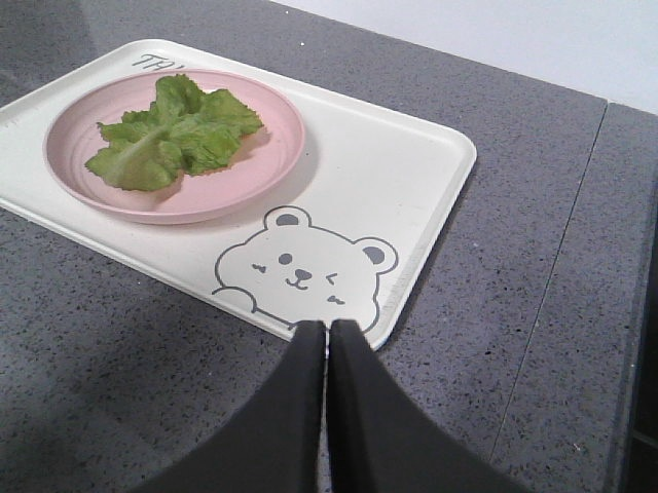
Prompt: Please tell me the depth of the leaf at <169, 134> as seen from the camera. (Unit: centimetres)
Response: about 40.2 cm

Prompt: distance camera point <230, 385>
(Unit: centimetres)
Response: about 28.1 cm

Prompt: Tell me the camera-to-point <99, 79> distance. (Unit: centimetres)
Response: about 49.6 cm

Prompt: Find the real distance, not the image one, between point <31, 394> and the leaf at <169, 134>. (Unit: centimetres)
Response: about 21.1 cm

